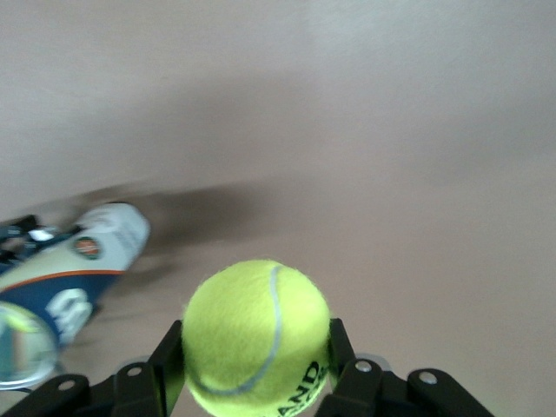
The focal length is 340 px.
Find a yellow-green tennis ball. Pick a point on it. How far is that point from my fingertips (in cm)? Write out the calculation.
Where the fingertips would meet: pixel (257, 332), depth ≈ 16.4 cm
Yellow-green tennis ball: pixel (257, 317), depth ≈ 12.7 cm
Ahead = object depth − fingertip depth = 12.7 − 16.4 = -3.7 cm
Right of the fingertips ≈ 0.2 cm
Down from the fingertips ≈ -1.9 cm
Distance = √(ahead² + right² + down²) = √((-3.7)² + 0.2² + (-1.9)²) = 4.2 cm
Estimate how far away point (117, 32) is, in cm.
33.2
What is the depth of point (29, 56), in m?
0.341
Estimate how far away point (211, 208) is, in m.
0.414
